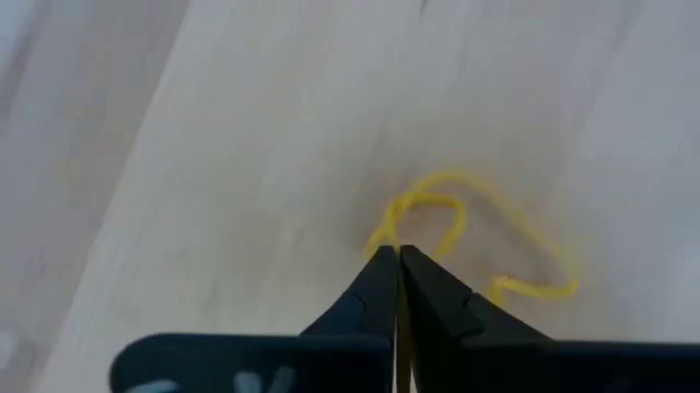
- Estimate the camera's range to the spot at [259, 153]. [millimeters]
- 120 millimeters.
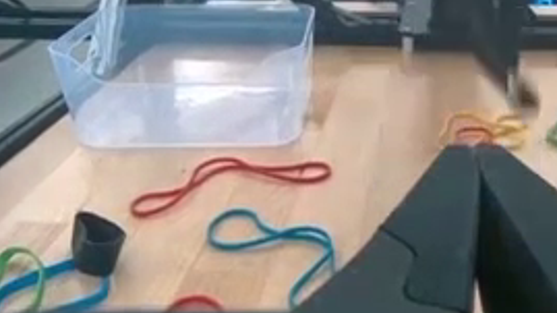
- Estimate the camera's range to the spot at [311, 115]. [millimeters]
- 596 millimeters.
